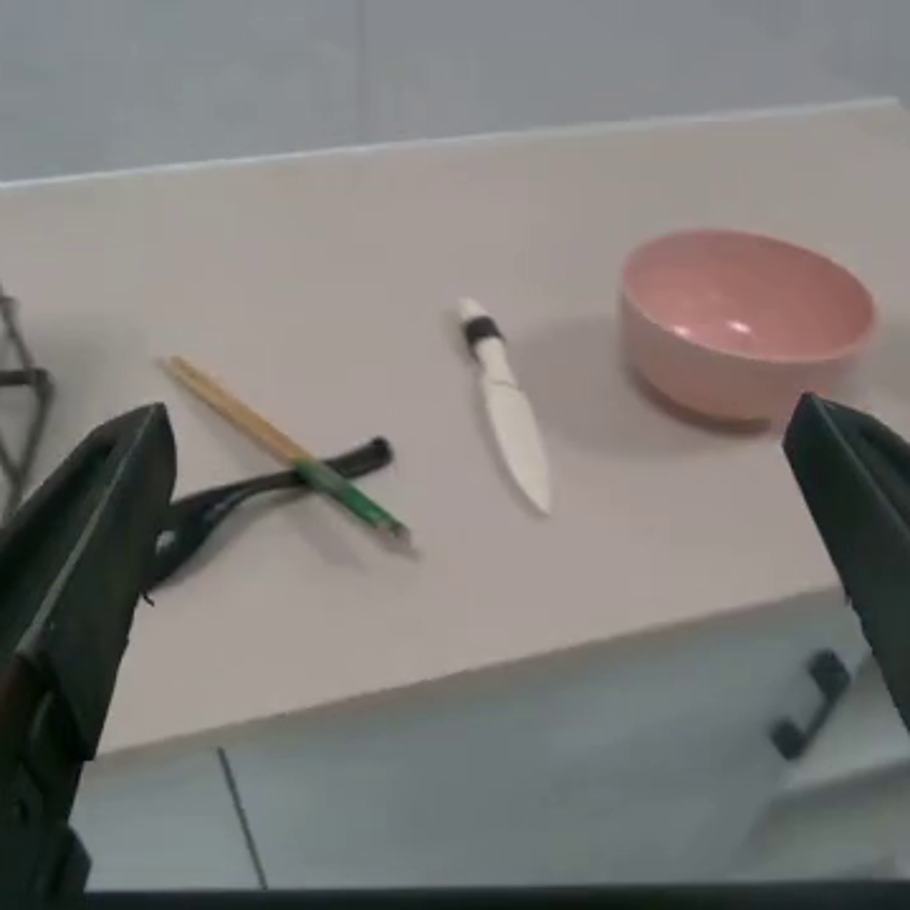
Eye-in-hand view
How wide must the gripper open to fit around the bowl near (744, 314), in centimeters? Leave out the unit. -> 13.7
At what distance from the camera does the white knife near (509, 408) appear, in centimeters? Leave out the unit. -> 48.1
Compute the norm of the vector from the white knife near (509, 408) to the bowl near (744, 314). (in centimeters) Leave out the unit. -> 18.3
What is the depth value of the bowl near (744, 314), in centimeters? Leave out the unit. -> 53.9
